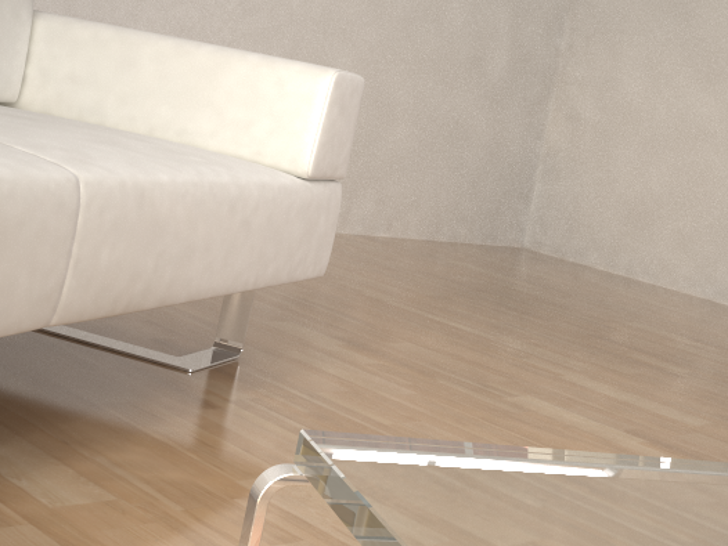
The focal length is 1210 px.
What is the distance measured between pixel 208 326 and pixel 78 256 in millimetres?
1133

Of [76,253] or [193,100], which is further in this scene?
[193,100]

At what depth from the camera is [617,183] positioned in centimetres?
535

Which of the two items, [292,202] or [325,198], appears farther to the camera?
[325,198]

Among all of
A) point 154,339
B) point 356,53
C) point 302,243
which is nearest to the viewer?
point 302,243

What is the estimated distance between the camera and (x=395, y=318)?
10.4 feet

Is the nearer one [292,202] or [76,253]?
[76,253]

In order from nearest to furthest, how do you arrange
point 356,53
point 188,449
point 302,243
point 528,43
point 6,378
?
point 188,449, point 6,378, point 302,243, point 356,53, point 528,43

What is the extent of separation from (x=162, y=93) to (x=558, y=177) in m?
3.56

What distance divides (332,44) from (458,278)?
1.06 meters

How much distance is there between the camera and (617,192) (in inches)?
210

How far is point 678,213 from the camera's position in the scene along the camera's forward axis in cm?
513

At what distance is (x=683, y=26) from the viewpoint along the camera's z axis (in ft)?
16.8

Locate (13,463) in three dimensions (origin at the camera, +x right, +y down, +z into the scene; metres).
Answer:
(-0.43, 0.23, 1.64)

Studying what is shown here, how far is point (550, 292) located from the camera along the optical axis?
4.29 meters

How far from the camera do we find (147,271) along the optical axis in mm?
1700

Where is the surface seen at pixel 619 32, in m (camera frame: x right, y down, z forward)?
(1.16, -1.08, 5.35)

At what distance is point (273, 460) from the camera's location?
1.84 metres

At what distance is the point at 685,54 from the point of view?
5.11m

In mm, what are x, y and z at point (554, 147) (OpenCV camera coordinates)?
(883, -576, 5593)

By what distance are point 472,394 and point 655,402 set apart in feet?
1.65

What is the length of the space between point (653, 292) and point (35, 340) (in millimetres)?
3168

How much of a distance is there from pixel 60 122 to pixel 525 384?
1.18 metres
